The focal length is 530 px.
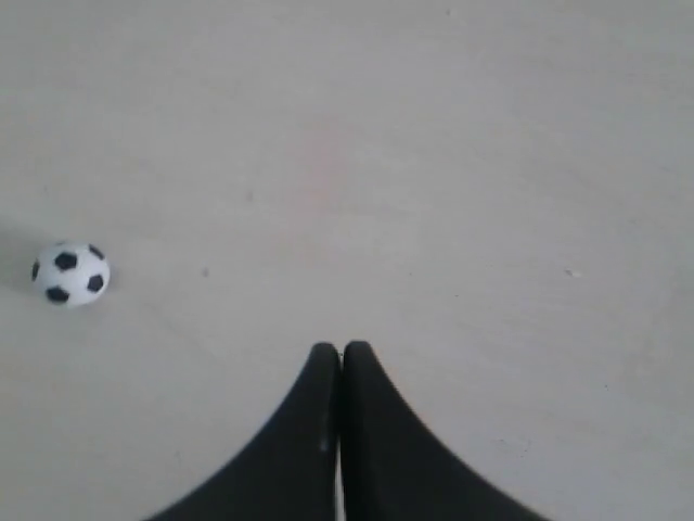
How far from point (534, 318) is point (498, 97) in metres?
0.141

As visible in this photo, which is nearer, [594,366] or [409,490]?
[409,490]

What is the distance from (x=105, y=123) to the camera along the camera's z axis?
33.1 centimetres

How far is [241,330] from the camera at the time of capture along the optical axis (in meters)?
0.288

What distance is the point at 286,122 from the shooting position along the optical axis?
332 mm

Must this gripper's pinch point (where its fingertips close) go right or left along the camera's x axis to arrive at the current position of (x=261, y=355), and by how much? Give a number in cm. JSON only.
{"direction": "left", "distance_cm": 4.4}

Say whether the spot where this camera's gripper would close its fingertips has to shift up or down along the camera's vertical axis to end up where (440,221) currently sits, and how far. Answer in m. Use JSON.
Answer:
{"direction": "up", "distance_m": 0.042}

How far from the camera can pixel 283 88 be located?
0.341m

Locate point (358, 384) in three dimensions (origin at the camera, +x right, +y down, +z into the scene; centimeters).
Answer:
(0.2, 2.6, 9.5)

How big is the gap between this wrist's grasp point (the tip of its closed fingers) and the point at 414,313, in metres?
0.176

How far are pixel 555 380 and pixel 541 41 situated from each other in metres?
0.217

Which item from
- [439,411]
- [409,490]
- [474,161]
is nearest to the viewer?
[409,490]

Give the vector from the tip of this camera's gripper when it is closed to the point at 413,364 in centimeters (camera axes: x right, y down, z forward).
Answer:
(3.6, 3.4, 16.2)

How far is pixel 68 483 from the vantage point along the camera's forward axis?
26.2 cm

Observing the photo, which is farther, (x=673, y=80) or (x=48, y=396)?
(x=673, y=80)

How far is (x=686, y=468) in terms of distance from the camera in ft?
0.875

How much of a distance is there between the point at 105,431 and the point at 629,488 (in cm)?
26.0

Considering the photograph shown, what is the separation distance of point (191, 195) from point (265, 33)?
0.408ft

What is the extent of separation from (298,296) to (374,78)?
150 millimetres

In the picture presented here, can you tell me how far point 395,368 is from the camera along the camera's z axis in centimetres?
28.2

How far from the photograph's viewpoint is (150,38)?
35.5 cm

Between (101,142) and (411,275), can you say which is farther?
(101,142)

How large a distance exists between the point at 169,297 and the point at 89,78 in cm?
15.8

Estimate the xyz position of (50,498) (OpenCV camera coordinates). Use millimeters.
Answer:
(-142, 125, 259)

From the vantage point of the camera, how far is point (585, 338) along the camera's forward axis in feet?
0.943

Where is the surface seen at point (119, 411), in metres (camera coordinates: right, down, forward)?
(-0.114, 0.088, 0.273)

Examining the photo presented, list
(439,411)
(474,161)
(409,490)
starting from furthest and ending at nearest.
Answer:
(474,161) → (439,411) → (409,490)
